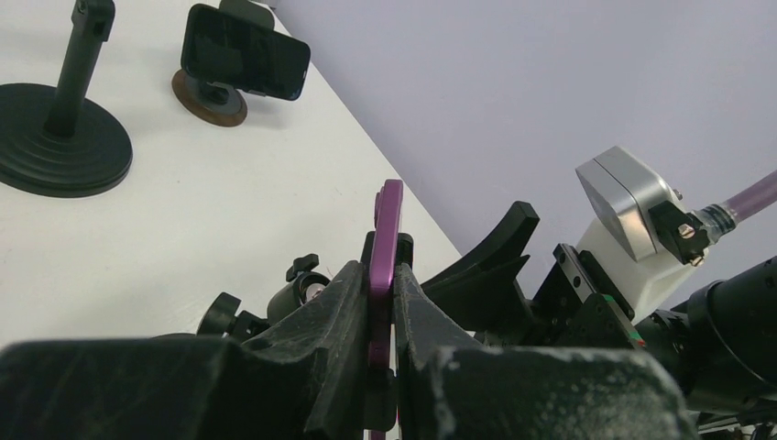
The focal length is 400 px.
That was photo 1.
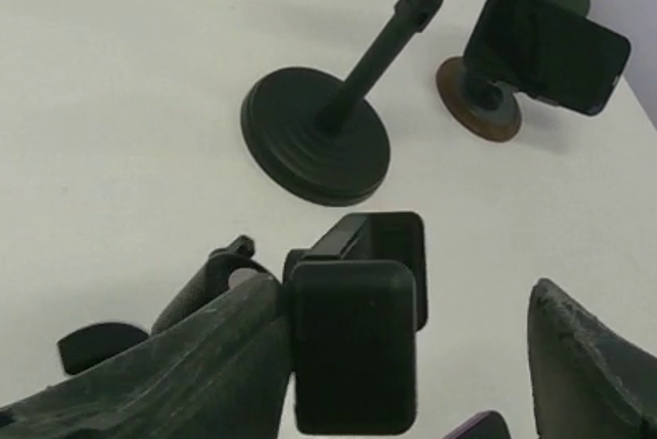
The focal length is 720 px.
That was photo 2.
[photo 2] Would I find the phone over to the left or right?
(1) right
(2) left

(1)

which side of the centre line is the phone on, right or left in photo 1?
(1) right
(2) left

(2)

